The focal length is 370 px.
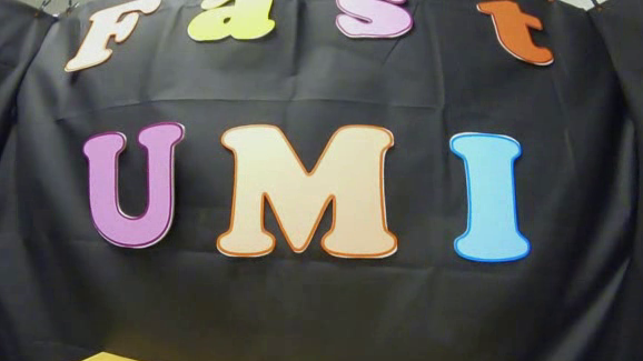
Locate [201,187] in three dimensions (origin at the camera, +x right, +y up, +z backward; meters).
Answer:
(-0.255, -0.009, -0.732)

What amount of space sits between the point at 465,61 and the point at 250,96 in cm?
54.7

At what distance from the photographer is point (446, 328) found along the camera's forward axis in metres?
0.621

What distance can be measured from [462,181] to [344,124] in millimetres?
288

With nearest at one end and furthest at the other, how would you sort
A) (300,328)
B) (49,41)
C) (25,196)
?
1. (300,328)
2. (25,196)
3. (49,41)

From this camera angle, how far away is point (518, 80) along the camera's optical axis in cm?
79.2

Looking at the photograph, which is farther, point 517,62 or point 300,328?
point 517,62

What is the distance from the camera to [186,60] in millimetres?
871

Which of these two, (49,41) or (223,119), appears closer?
(223,119)

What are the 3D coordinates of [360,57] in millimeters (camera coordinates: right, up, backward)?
(105, 365, -854)

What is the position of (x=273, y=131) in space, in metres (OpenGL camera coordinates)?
(-0.103, 0.126, -0.775)

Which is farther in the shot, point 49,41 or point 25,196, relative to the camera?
point 49,41

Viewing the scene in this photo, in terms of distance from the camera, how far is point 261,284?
26.33 inches

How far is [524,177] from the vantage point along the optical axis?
0.702m

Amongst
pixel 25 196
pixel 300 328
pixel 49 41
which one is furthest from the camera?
pixel 49 41

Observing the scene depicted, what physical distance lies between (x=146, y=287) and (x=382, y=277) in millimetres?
514

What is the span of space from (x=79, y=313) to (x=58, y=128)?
59.6cm

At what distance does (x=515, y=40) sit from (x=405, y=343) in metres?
0.970

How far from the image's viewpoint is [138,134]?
77.0cm

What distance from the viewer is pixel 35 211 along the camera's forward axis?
0.729 meters

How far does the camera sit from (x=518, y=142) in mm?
732

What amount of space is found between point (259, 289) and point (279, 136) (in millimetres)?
375

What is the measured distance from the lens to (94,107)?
811 mm
